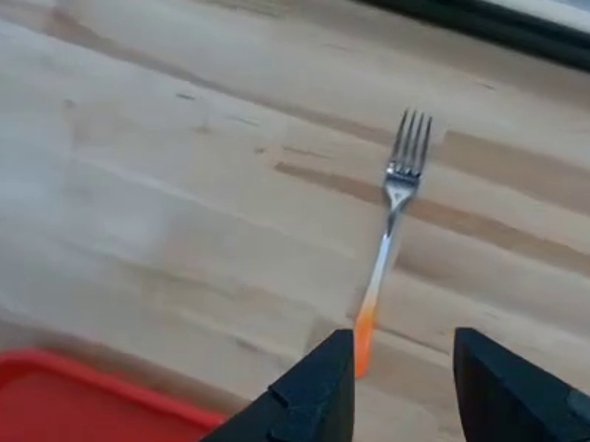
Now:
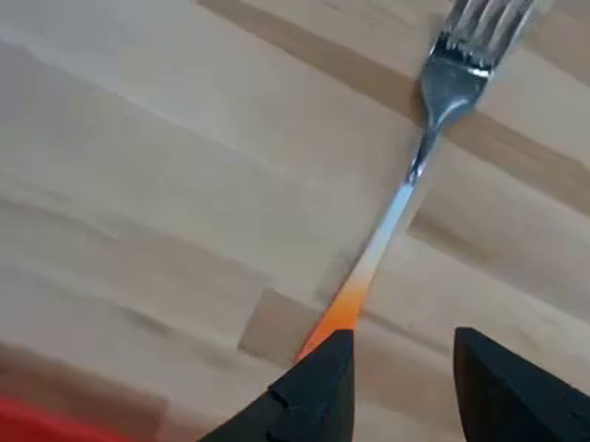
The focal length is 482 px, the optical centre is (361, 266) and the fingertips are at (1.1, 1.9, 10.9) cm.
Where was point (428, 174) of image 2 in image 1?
[398, 234]
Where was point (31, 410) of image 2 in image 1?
[180, 402]
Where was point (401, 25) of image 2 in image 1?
[369, 161]
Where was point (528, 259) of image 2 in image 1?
[470, 277]
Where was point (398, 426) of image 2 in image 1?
[412, 413]
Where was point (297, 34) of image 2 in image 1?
[313, 173]
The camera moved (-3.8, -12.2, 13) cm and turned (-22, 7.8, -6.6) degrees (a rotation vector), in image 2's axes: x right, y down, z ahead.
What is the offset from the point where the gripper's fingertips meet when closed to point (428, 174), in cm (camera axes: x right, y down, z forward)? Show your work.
Same point in image 1: (398, 234)
Lens distortion: small
Corrected for the turn = (398, 234) rotated by (22, -7.8, 6.6) degrees = (347, 35)
Shift in y = 35 − 174 = -139 px
Pixels from centre = 35 − 266 = -231 px
Depth = (focal length × move down − pixels from centre × move ahead) / shift = (482 × (-12.2) − (-231) × 13) / (-139) = (-5880.4 − (-3003)) / (-139) = -2877.4 / (-139) = 20.7 cm
Right of the camera = (x − centre x) × depth / focal length = (428 − 361) × 20.7 / 482 = 2.9 cm
Down from the camera = (y − centre y) × depth / focal length = (174 − 266) × 20.7 / 482 = -4.0 cm
From the fingertips = (right, down, depth) − fingertips = (2.9, -4.0, 20.7) − (1.1, 1.9, 10.9) = (1.8, -5.9, 9.8) cm
Between the fingers? no
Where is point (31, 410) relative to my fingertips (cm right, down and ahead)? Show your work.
Same point in image 1: (180, 402)
Lens distortion: small
Corrected for the turn = (180, 402) rotated by (22, -7.8, 6.6) degrees = (101, 190)
Shift in y = 190 − 410 = -220 px
Pixels from centre = 190 − 266 = -76 px
Depth = (focal length × move down − pixels from centre × move ahead) / shift = (482 × (-12.2) − (-76) × 13) / (-220) = (-5880.4 − (-988)) / (-220) = -4892.4 / (-220) = 22.2 cm
Right of the camera ≈ -15.4 cm
Down from the camera ≈ 6.7 cm
From the fingertips = (right, down, depth) − fingertips = (-15.4, 6.7, 22.2) − (1.1, 1.9, 10.9) = (-16.5, 4.8, 11.3) cm
Between the fingers? no
